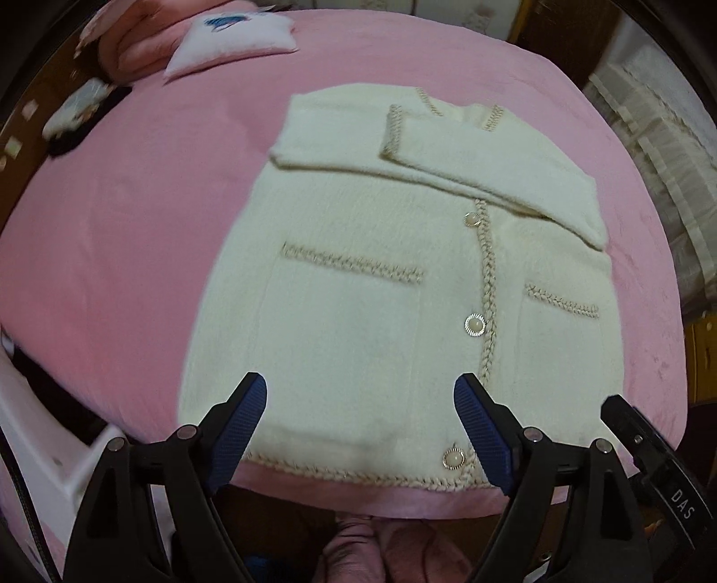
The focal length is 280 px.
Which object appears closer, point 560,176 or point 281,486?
point 281,486

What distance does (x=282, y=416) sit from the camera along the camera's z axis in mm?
233

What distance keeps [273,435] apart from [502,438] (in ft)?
0.707

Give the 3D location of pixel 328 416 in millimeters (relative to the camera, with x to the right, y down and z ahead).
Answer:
(-28, 100, 234)

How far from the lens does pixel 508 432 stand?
0.076 m

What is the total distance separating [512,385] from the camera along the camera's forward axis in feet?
0.805

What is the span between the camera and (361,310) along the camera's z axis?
0.272 m

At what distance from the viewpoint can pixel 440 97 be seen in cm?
41.6

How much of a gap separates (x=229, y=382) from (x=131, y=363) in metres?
0.152

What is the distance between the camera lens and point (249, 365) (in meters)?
0.247

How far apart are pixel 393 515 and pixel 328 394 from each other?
150 millimetres

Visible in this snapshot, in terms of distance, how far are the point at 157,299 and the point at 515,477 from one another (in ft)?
1.193

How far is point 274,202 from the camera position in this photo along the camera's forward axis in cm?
31.7

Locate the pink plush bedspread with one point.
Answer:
(112, 250)

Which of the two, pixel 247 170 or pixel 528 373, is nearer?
pixel 528 373

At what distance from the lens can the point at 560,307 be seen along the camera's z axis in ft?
0.894

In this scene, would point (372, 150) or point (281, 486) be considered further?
point (372, 150)

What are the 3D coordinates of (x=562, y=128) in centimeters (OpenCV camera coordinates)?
(49.2, -43.0, 42.6)
